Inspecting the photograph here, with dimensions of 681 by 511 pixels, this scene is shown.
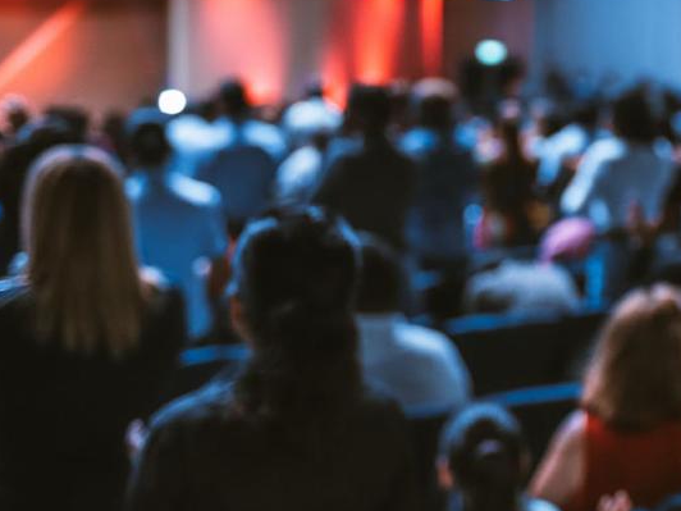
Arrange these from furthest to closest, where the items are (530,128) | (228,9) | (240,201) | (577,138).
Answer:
(228,9) > (530,128) > (577,138) > (240,201)

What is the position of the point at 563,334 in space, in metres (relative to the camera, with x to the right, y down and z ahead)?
(0.74, 0.26, 4.28)

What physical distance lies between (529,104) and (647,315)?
16005mm

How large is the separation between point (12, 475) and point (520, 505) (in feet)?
3.17

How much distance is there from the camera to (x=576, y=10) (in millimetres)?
20843

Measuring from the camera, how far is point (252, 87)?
14.4 metres

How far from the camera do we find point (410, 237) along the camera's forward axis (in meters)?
5.42

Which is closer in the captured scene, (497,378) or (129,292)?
(129,292)

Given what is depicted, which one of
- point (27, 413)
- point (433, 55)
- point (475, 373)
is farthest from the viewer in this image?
point (433, 55)

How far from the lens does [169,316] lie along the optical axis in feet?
7.02

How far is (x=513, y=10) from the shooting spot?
70.0ft

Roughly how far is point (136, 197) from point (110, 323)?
1829 mm

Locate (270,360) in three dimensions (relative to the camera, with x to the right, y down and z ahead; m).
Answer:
(-0.09, 0.13, 1.60)

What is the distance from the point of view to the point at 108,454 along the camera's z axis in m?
2.06

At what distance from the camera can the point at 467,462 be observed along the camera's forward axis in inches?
96.2

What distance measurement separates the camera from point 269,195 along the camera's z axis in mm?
5902

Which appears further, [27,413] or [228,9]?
[228,9]

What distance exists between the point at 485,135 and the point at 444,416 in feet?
23.6

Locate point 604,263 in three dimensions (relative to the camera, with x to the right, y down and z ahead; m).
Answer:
(1.05, 0.03, 5.17)

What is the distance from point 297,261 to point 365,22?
47.4 ft

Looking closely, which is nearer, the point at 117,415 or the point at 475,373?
the point at 117,415

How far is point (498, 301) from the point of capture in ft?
15.0

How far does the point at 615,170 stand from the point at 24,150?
2.80 meters
